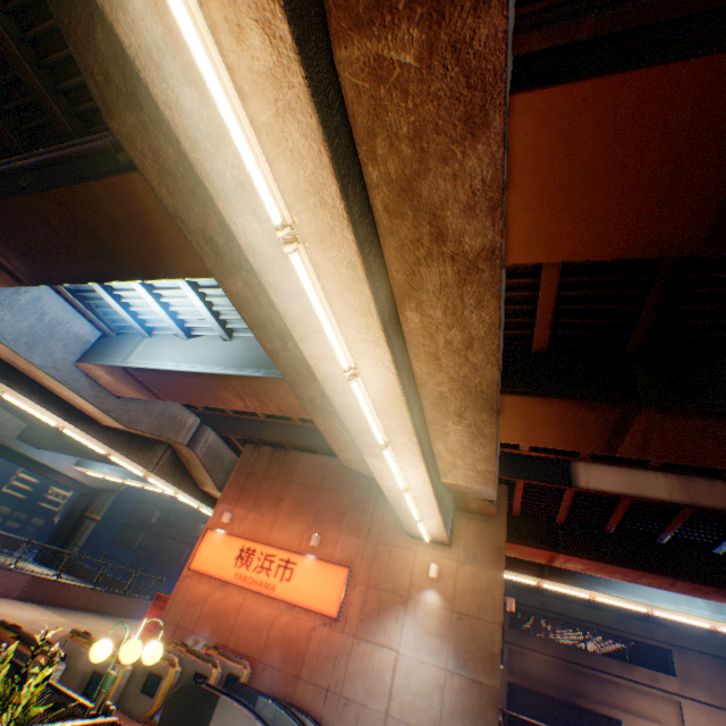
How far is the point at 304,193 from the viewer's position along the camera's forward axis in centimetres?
359

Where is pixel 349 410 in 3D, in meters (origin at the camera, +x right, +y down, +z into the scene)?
(-0.25, 0.90, 6.91)

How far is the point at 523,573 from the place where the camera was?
1933 centimetres

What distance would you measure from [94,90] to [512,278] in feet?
22.5

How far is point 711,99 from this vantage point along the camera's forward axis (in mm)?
3344

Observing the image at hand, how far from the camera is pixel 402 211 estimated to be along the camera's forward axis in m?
4.13

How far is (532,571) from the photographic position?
19281 millimetres

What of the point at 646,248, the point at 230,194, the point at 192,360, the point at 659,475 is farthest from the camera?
the point at 659,475

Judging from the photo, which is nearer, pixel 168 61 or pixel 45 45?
pixel 168 61

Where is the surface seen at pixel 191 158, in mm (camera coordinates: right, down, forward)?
(-1714, -2043, 3621)

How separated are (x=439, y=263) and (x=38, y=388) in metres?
15.3

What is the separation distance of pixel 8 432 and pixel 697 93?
1604 inches

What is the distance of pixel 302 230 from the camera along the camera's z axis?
3947mm

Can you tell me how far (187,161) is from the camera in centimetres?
438

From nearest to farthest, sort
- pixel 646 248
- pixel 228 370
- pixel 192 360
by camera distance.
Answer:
pixel 646 248 < pixel 228 370 < pixel 192 360

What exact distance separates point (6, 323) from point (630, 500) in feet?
71.1

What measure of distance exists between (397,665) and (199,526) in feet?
130

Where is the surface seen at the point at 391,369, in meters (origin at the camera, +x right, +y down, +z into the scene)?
(0.44, 0.09, 5.50)

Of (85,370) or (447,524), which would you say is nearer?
(447,524)

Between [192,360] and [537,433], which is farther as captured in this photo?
[192,360]

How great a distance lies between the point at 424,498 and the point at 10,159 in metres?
12.3

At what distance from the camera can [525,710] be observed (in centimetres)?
2853

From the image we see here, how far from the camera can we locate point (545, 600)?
30938 mm
